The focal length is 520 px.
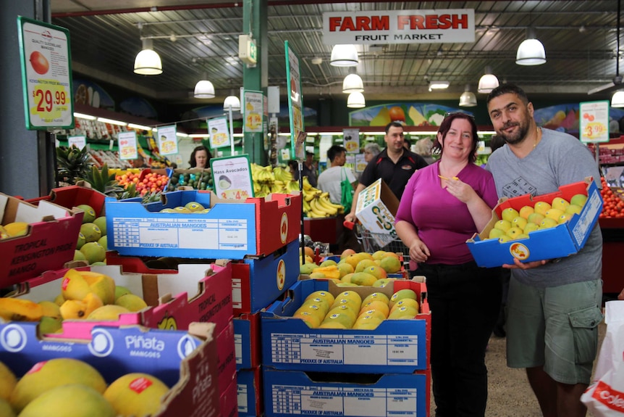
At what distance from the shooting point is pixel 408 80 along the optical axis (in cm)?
1805

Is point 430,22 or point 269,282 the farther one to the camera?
point 430,22

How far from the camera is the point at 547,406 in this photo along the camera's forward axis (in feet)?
8.41

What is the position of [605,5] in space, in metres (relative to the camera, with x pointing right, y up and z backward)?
(5.53, 3.82, -9.85)

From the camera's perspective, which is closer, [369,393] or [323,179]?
[369,393]

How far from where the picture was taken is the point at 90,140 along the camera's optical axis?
42.8 feet

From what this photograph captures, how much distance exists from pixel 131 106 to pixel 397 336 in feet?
58.6

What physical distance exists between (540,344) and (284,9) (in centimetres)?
884

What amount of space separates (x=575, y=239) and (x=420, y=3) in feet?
27.5

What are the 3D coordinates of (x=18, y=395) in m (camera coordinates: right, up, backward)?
(-0.48, -0.31, -0.86)

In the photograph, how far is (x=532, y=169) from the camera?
247 cm

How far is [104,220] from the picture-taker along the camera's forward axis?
240 centimetres

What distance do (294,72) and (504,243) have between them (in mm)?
1497

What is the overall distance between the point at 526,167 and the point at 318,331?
1.39 metres

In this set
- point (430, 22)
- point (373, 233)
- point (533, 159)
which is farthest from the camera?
point (430, 22)

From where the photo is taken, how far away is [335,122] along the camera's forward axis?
2038 cm

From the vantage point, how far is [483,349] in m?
2.55

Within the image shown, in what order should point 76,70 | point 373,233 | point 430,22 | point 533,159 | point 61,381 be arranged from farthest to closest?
point 76,70, point 430,22, point 373,233, point 533,159, point 61,381

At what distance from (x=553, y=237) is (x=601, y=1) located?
9.55m

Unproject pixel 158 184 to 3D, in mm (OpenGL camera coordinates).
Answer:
(-2017, 315, -6891)

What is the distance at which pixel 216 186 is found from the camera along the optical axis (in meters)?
3.42

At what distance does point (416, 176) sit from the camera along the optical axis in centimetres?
278

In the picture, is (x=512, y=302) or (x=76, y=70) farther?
(x=76, y=70)
